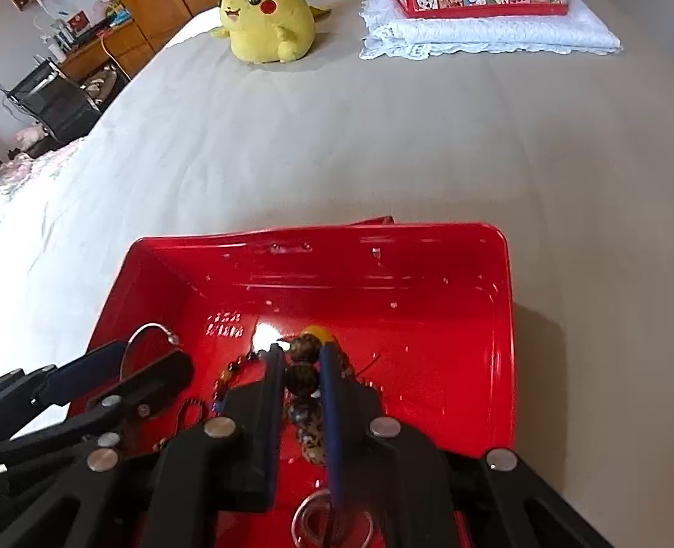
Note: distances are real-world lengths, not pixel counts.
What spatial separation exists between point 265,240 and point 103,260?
243 millimetres

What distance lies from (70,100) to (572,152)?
95.31 inches

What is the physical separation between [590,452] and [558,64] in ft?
1.294

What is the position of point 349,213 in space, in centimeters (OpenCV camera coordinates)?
(1.0, -4.7, 29.5)

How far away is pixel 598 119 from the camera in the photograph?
28.0 centimetres

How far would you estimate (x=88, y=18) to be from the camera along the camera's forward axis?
1994 mm

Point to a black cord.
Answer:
(337, 532)

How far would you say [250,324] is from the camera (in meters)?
0.266

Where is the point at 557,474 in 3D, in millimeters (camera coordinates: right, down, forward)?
(124, 110, 162)

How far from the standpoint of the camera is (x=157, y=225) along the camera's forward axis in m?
0.354

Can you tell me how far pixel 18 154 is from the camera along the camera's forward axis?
1.706 metres

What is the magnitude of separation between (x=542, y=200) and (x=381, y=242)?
143 mm

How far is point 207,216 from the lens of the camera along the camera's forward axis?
33.9 centimetres

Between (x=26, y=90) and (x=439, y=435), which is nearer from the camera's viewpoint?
(x=439, y=435)

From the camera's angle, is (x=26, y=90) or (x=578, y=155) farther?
(x=26, y=90)

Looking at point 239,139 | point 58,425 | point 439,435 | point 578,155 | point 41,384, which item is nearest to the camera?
point 58,425

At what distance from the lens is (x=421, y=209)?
0.917 ft

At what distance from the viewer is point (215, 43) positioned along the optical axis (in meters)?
0.607
